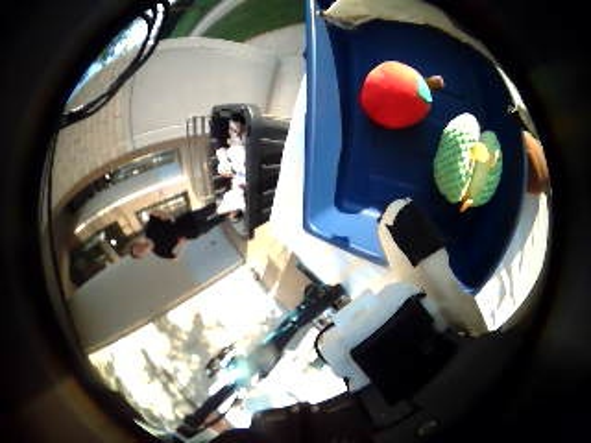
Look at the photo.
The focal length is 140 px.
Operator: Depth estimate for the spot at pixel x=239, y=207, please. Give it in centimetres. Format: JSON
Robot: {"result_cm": 62.3}
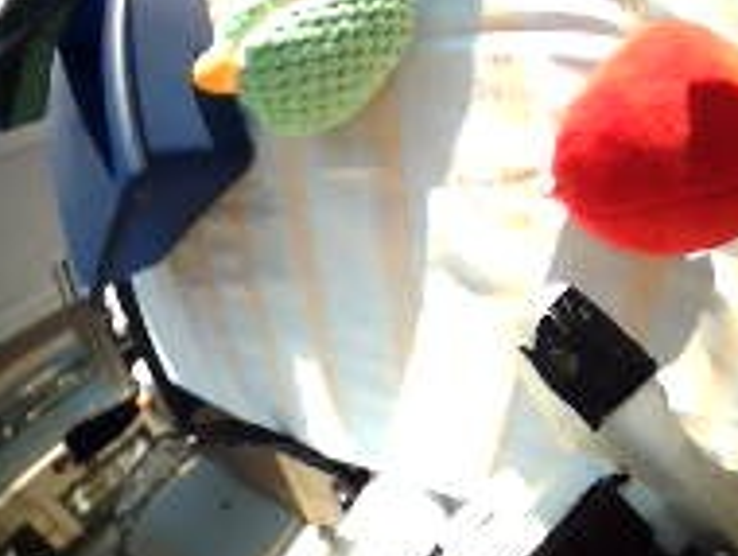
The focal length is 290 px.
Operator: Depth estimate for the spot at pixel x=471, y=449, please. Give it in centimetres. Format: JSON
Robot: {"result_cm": 17.9}
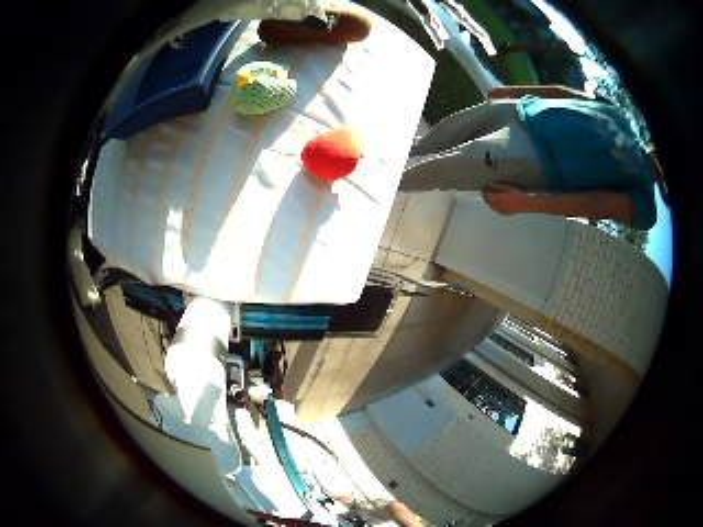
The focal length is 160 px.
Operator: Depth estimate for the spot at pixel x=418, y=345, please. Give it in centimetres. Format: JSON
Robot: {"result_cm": 216.0}
